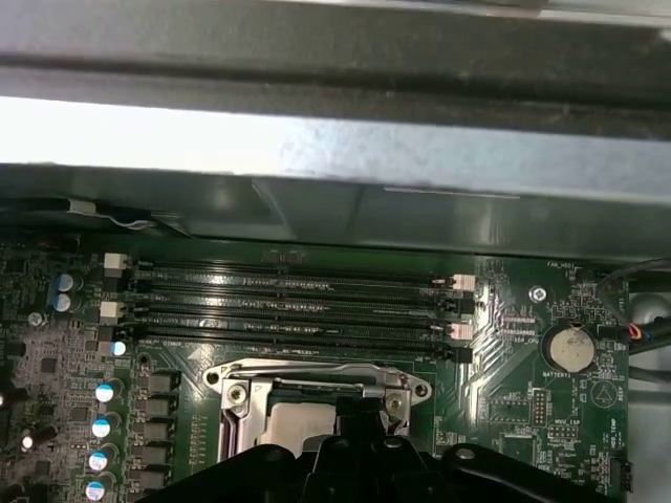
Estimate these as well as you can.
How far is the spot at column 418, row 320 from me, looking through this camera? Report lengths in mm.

187 millimetres

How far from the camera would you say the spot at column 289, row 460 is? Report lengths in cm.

10.6 centimetres

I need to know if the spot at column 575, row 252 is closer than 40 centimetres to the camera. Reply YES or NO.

YES

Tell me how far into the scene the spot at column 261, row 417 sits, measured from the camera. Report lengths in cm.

17.9 centimetres

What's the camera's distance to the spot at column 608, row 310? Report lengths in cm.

19.1 centimetres

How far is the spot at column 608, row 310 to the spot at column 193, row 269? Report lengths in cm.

19.2 centimetres

